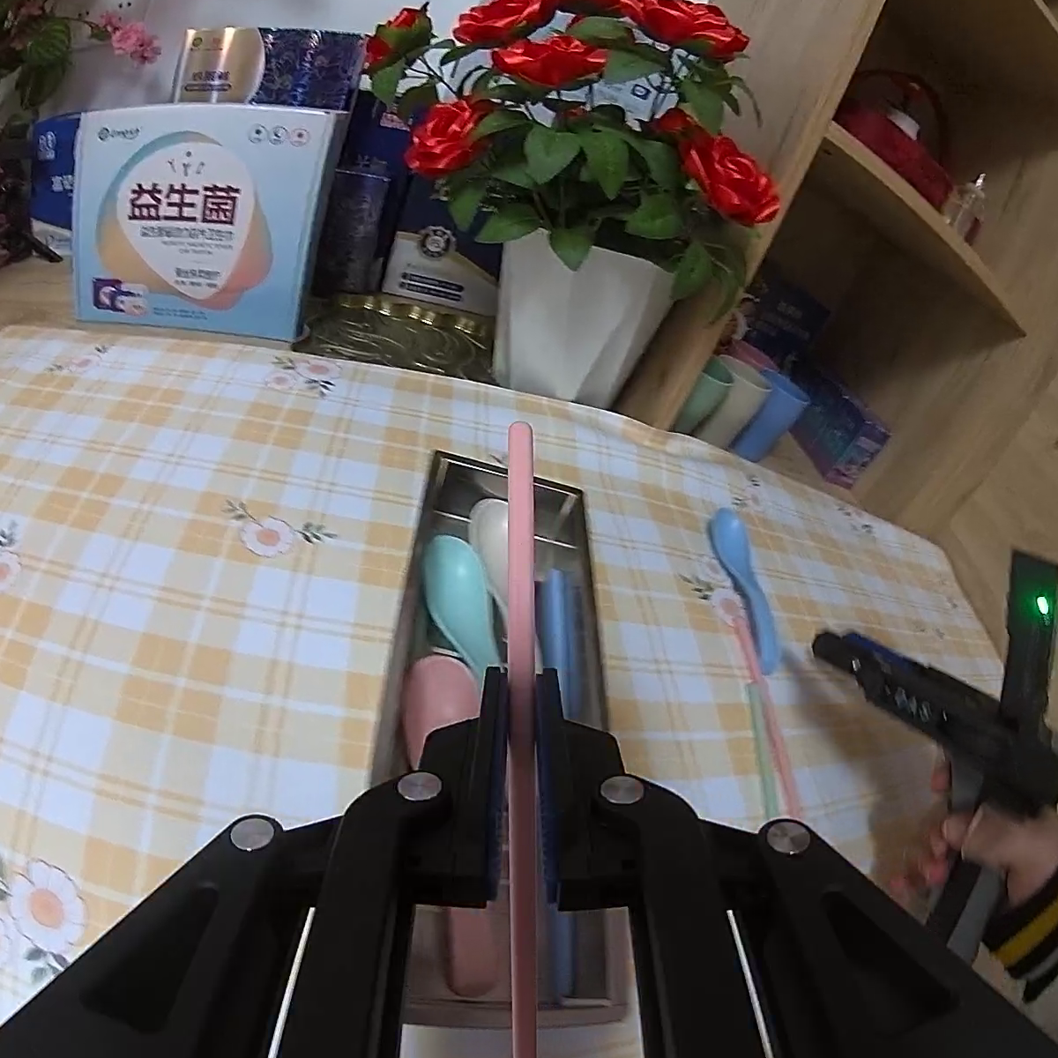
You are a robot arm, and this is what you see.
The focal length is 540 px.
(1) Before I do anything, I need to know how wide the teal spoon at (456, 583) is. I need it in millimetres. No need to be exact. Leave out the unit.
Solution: 33
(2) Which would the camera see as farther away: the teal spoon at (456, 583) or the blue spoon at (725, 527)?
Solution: blue spoon
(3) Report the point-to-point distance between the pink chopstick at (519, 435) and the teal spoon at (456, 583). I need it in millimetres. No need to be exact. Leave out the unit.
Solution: 135
